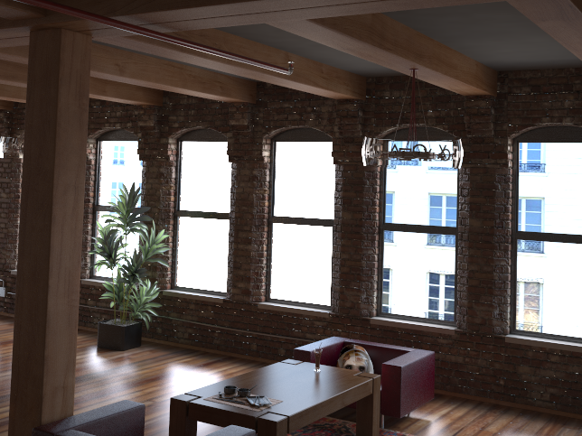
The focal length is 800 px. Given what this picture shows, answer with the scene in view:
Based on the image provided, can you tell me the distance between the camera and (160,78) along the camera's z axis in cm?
815

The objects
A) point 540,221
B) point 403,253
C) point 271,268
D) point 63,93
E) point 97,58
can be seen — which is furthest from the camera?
point 271,268

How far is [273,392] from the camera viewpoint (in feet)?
20.6

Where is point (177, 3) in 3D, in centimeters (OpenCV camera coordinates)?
(-63, -119, 433)

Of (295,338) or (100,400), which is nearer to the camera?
(100,400)

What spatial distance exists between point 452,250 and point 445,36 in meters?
3.00

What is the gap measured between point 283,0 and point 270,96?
18.5ft

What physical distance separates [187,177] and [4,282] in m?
3.65

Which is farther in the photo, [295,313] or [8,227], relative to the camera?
[8,227]

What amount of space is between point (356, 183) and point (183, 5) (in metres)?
5.13

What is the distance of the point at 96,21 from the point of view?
14.4ft

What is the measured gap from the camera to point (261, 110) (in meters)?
9.76

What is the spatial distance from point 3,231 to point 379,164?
769cm

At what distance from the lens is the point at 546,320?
27.6 ft

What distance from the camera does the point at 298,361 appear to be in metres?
7.39

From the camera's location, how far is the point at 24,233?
16.8 feet

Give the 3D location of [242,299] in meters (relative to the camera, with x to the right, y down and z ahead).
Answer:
(-0.60, 0.99, 9.99)

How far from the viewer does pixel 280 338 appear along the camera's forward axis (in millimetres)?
9733

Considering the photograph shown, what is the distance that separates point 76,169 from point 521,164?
5067 millimetres

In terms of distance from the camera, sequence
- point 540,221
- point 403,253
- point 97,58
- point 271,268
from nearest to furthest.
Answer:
point 97,58
point 540,221
point 403,253
point 271,268

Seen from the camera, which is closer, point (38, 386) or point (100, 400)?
point (38, 386)

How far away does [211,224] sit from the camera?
10.4 metres

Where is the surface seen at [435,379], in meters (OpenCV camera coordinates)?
(1.51, 1.69, 8.82)
